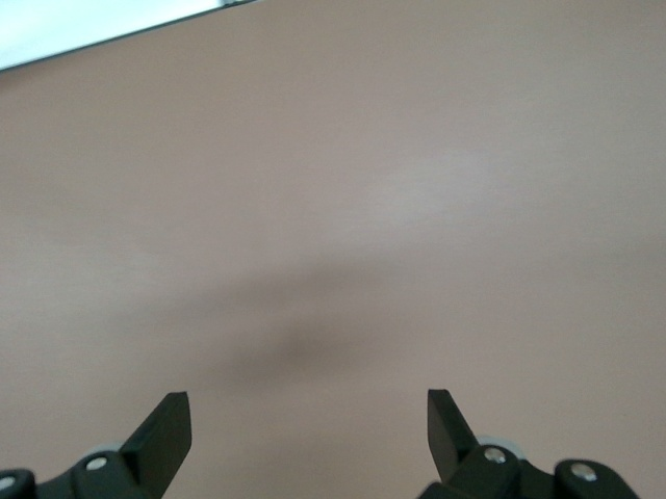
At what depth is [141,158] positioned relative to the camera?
0.488 m

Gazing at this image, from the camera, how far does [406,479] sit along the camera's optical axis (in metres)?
0.472

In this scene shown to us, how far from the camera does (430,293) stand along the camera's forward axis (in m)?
0.461

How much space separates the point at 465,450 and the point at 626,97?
0.479 meters

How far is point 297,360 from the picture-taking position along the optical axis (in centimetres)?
48.1

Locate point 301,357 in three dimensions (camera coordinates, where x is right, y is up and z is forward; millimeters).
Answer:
(-41, -126, 480)

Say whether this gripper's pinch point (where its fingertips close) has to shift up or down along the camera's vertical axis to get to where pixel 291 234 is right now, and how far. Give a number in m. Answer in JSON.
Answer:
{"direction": "up", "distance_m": 0.079}

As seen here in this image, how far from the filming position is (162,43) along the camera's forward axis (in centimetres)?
48.3

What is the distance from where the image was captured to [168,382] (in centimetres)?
49.6

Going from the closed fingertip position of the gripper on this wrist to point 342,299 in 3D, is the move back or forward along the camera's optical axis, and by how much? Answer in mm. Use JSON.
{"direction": "forward", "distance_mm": 308}

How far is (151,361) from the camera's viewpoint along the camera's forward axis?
1.631 feet

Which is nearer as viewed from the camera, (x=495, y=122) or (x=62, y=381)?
(x=495, y=122)

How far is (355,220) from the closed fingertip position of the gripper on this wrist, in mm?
318

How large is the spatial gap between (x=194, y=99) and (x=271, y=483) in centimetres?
47.6

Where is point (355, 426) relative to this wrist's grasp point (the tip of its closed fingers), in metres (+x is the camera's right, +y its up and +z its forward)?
(0.034, -0.149, 0.313)

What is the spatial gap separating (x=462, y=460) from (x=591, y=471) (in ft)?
0.102

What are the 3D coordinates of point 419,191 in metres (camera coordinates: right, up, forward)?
(0.095, 0.067, 0.457)

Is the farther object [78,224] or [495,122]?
[78,224]

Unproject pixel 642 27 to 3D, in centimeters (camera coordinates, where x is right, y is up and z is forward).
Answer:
(32.8, 23.9, 42.8)

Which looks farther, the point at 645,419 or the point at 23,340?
the point at 23,340

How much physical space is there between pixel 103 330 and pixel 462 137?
492 millimetres

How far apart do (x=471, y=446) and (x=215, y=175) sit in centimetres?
43.4

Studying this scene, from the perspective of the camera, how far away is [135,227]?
0.492 meters

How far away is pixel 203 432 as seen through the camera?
495 mm

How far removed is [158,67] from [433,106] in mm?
331
